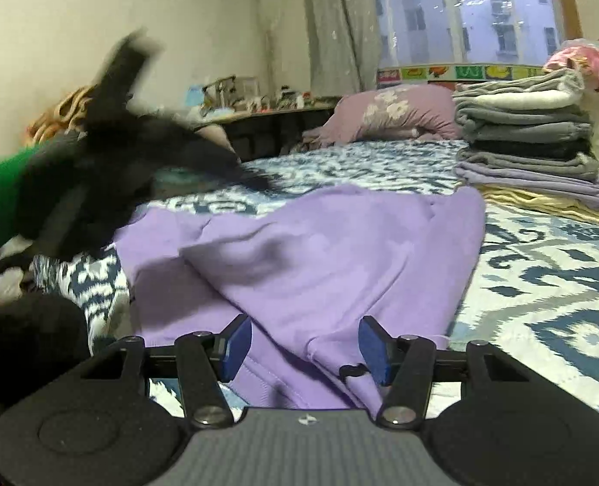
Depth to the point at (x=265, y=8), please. It's roughly 207.9 centimetres from the lens.
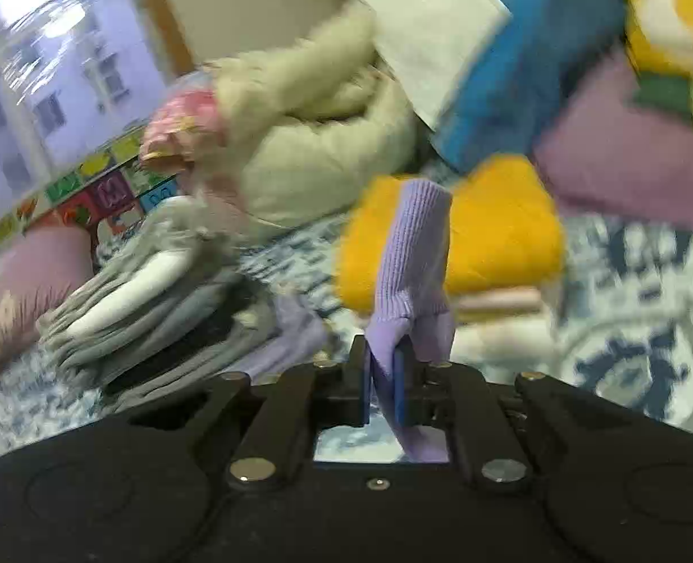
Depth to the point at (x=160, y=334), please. It's roughly 39.7 centimetres from the lens.
